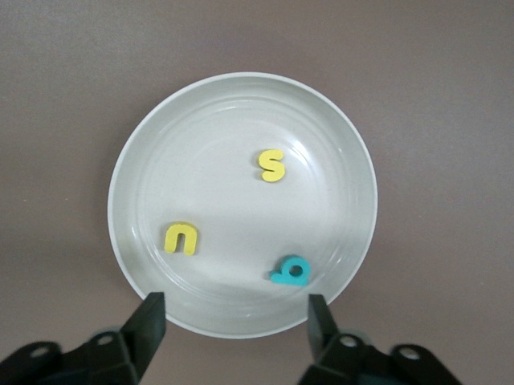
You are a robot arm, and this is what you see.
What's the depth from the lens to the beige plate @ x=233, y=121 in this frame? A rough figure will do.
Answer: ~0.23 m
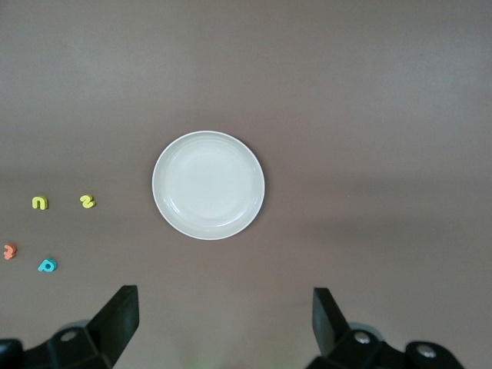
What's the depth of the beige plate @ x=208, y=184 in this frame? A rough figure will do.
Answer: ~0.54 m
